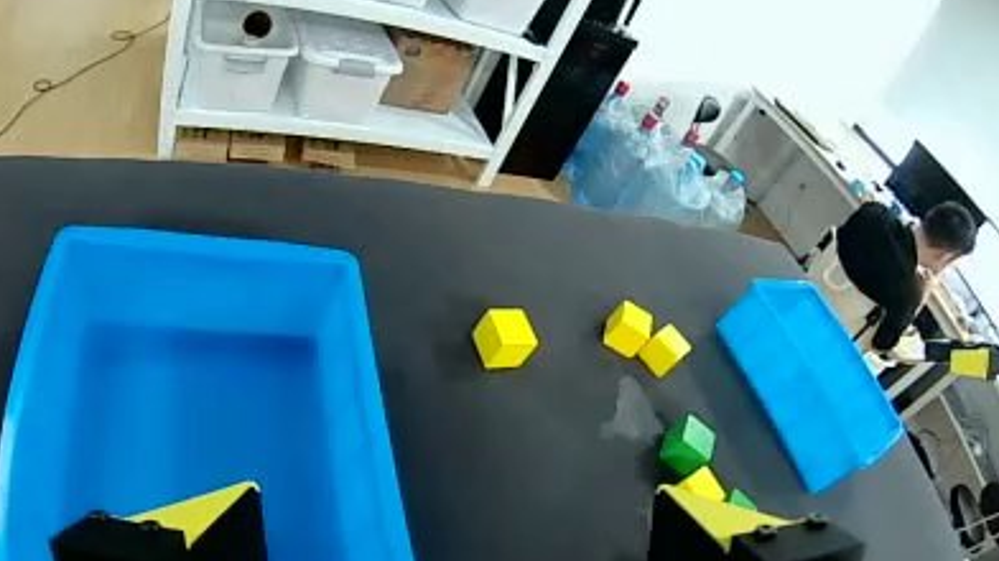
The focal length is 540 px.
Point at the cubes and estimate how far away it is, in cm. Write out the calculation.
Location: (503, 337)
Opposite edges: (472, 340), (539, 340)
Size in pixels = 539 - 472 = 67 px
True size ≈ 4.6 cm
Depth = focal length × true size / size in pixels = 540 × 4.6 / 67 = 37.1 cm
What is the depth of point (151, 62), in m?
1.627
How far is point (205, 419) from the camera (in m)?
0.264
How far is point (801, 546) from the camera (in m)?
0.063
